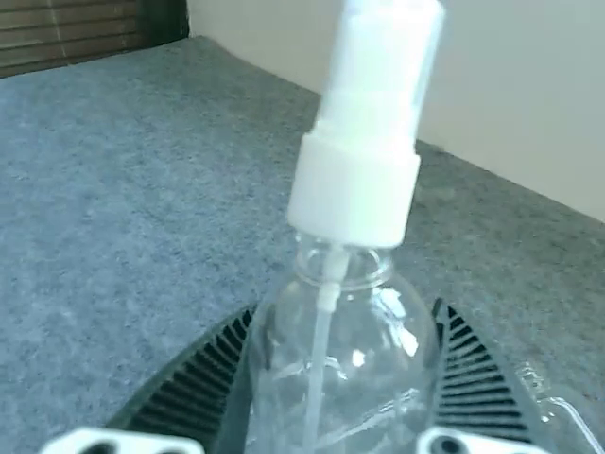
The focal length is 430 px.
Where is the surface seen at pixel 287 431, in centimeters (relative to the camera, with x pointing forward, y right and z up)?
(9.2, -0.6, -4.4)

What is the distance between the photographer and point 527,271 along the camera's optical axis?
0.345 meters

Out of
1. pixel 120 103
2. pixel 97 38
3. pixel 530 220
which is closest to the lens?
pixel 530 220

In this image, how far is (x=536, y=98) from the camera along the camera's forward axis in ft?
1.306

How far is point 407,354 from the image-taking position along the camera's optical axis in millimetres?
92

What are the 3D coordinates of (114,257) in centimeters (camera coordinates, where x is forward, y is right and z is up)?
(32.7, -15.2, -2.3)

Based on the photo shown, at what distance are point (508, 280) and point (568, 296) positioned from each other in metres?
0.045

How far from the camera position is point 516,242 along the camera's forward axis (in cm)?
37.0

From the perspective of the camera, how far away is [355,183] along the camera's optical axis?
7.7cm

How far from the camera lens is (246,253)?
339 millimetres

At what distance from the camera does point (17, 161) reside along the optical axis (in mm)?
412

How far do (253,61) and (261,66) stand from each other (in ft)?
0.055

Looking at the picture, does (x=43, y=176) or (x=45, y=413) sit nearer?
(x=45, y=413)

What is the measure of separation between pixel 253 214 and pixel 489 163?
0.847 ft

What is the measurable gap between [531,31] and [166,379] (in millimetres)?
420

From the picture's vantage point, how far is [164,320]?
0.287 meters

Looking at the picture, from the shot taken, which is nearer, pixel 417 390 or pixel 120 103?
pixel 417 390

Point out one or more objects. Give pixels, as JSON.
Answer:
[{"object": "clear bottle", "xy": [345, 378]}]
